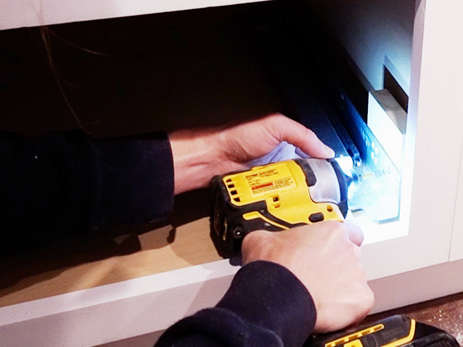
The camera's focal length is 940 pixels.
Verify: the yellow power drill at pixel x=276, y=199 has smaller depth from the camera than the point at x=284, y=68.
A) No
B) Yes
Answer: B)
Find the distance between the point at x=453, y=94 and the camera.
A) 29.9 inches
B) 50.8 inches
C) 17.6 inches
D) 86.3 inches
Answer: A)
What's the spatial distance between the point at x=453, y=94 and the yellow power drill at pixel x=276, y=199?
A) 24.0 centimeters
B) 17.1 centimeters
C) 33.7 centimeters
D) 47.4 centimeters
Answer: B)
